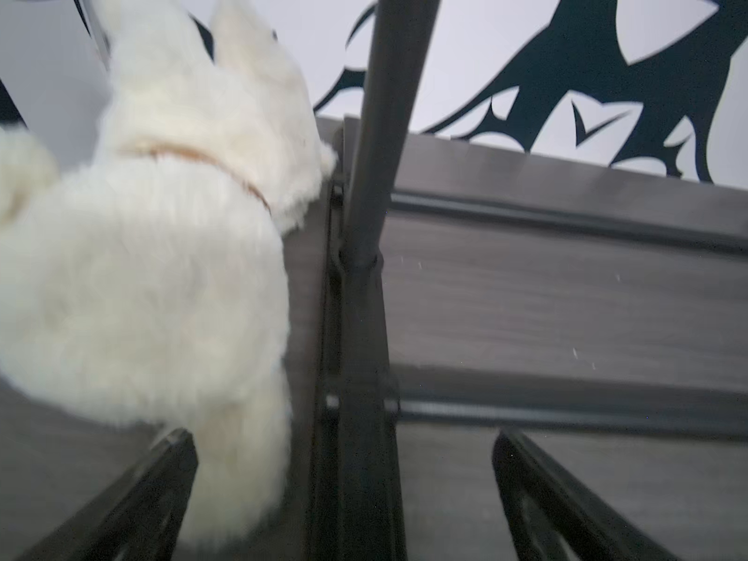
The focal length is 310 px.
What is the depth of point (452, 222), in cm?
28.9
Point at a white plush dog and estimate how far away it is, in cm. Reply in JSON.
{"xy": [125, 267], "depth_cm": 9.9}
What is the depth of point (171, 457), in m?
0.086
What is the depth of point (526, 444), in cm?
8.2
